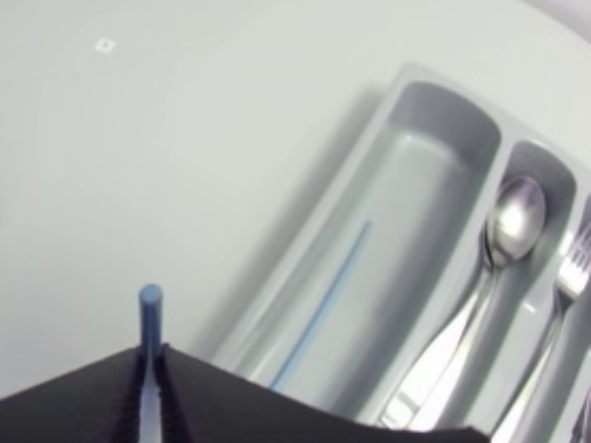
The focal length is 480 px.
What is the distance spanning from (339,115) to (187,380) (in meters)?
0.32

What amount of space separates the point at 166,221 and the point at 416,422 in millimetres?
218

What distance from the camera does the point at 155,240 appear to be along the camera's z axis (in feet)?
1.06

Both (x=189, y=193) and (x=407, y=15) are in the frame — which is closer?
(x=189, y=193)

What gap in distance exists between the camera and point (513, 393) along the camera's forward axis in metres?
0.28

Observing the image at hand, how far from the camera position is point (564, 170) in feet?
0.98

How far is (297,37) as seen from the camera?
16.10 inches

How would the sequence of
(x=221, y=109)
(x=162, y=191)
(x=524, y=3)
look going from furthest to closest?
(x=524, y=3)
(x=221, y=109)
(x=162, y=191)

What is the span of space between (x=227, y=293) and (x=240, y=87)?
17.2 cm

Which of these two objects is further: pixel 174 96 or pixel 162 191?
pixel 174 96

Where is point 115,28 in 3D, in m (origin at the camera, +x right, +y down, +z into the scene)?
(-0.163, -0.188, 0.413)

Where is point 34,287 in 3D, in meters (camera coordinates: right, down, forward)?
(-0.184, 0.048, 0.305)

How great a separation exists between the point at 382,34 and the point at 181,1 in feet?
0.64

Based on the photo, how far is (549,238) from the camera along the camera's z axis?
29.6cm

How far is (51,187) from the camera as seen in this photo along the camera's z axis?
34.0 centimetres

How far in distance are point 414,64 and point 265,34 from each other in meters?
0.15

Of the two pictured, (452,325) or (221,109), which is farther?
(221,109)

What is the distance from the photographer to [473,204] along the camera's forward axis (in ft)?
0.95

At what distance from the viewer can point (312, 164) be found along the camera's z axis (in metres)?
0.35

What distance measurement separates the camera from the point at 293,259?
267 millimetres

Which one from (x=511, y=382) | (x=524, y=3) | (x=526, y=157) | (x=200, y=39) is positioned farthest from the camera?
(x=524, y=3)

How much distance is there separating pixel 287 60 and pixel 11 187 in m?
0.25

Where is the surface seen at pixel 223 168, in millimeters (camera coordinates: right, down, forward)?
(-52, -39, 350)
